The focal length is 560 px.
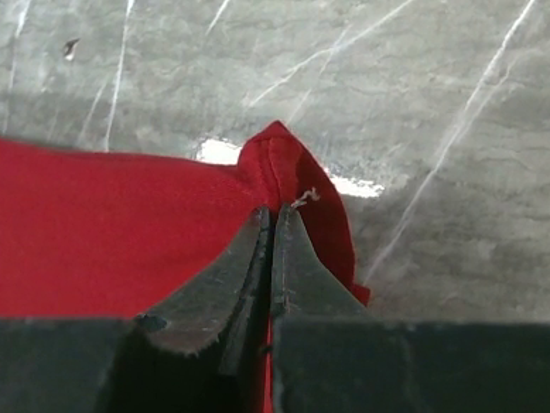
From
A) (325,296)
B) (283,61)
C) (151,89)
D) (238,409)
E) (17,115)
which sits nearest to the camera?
(238,409)

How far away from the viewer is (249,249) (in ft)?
0.374

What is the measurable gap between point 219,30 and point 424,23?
11.4 centimetres

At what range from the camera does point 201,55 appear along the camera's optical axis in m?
0.306

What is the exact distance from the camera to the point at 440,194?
0.241 metres

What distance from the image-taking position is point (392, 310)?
249mm

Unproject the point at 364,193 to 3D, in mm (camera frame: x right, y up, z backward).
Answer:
(41, 7, -257)

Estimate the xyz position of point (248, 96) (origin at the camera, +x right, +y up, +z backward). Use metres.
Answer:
(-0.014, 0.058, -0.290)

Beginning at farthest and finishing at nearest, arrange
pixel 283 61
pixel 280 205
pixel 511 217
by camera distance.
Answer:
pixel 283 61 → pixel 511 217 → pixel 280 205

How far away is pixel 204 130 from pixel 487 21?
153mm

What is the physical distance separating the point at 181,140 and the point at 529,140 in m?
0.179

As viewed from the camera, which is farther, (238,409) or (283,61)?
(283,61)

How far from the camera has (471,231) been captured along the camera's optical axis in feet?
0.768

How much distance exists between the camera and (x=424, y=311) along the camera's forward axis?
0.794 feet

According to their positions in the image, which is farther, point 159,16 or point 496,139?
point 159,16

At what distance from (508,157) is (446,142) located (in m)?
0.027

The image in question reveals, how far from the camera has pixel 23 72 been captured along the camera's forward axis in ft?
1.236

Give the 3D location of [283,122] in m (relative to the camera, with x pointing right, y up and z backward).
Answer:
(0.004, 0.043, -0.279)

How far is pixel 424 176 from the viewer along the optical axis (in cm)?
24.4

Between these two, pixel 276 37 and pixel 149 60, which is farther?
pixel 149 60

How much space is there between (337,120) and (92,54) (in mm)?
175

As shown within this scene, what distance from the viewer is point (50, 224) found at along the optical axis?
36.9 centimetres
